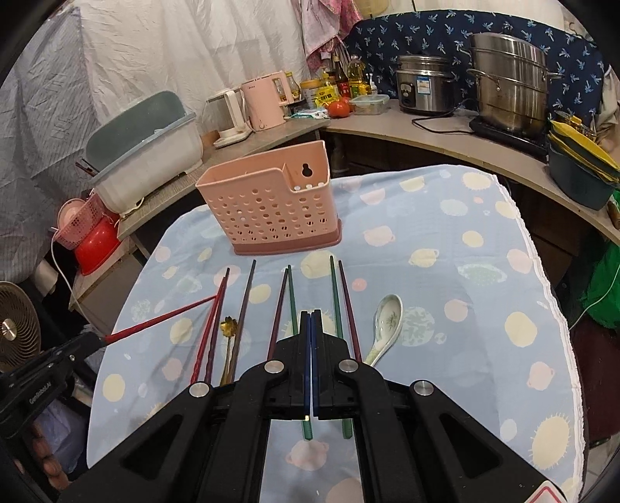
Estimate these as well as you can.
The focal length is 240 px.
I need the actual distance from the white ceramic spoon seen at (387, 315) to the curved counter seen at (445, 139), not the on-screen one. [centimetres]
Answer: approximately 59.3 centimetres
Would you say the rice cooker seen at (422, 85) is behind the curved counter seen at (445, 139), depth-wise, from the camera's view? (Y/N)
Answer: Y
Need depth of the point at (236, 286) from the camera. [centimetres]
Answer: approximately 35.4 centimetres
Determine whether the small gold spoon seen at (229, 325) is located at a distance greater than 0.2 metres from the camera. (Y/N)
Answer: Y
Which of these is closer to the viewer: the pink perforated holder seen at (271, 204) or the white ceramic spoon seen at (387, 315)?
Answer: the white ceramic spoon
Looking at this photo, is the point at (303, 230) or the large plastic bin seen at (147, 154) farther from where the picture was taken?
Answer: the large plastic bin seen at (147, 154)
